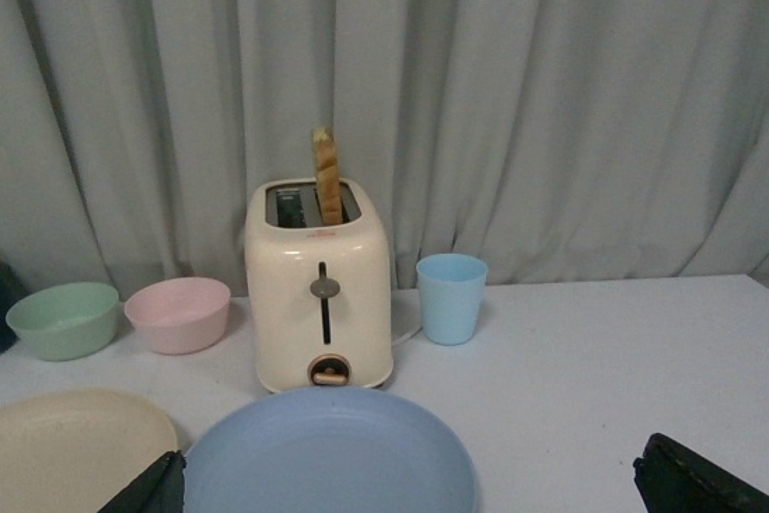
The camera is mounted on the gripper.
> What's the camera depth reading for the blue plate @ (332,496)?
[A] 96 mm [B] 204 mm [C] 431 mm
[C] 431 mm
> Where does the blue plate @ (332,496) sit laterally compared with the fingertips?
Left 17 mm.
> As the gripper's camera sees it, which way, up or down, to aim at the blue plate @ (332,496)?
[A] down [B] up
[A] down
